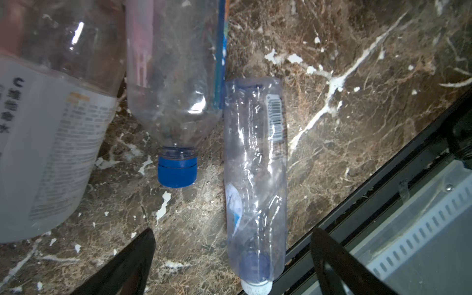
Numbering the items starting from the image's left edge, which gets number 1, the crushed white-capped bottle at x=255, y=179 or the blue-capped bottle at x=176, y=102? the blue-capped bottle
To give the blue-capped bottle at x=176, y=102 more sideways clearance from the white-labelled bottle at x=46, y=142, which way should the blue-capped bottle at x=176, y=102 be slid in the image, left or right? right
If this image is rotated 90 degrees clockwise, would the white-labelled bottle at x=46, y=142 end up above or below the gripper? above
